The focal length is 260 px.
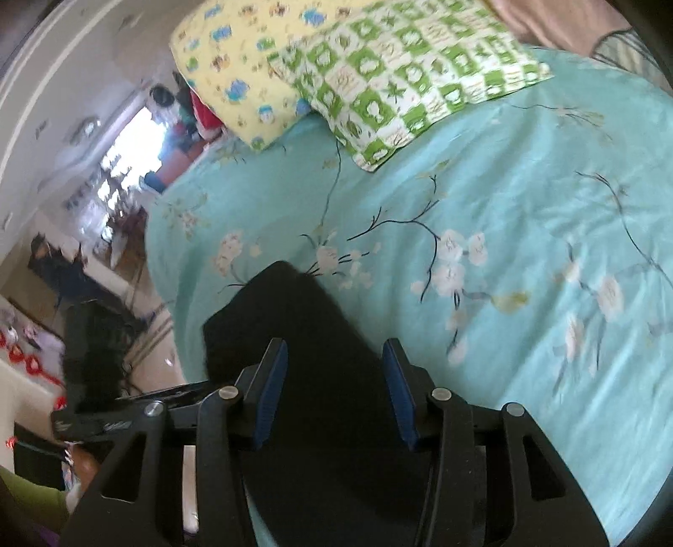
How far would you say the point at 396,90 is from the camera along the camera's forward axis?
237 mm

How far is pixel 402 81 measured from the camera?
231 millimetres

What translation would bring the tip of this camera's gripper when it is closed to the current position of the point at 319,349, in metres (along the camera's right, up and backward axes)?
(-0.012, -0.015, -0.050)

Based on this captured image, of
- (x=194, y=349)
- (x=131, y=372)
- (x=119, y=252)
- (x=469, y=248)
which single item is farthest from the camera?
(x=119, y=252)

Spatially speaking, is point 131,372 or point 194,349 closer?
point 194,349

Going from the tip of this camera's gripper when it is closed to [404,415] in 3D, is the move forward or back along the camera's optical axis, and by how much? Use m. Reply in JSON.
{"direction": "back", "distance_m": 0.052}

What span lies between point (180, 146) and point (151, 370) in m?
1.96

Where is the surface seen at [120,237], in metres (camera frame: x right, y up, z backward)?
(-3.211, 0.583, -2.856)

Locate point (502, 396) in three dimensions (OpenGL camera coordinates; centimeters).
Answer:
(9.8, -7.0, -11.6)

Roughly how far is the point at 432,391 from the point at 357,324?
11.4cm

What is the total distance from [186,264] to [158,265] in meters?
0.09

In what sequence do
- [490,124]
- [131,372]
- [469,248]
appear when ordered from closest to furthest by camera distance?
[469,248] < [490,124] < [131,372]

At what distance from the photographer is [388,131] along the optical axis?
26.5 cm

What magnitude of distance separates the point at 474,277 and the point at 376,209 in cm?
11.5

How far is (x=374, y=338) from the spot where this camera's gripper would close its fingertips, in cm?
5.5

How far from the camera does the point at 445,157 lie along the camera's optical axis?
0.22 metres

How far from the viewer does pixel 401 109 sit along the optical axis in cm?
24.8

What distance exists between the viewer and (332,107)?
0.27 metres

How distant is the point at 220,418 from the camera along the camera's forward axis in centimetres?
6.2

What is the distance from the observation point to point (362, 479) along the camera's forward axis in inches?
4.70

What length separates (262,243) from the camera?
0.29 meters

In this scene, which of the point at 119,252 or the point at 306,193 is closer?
the point at 306,193

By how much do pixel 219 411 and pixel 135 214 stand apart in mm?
4382

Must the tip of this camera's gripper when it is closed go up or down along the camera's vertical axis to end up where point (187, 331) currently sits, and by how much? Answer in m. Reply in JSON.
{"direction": "down", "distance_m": 0.036}

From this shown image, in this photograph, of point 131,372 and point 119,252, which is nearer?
point 131,372

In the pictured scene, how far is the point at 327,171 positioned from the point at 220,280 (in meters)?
0.19

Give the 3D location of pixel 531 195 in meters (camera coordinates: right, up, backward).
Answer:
(0.160, 0.066, -0.157)
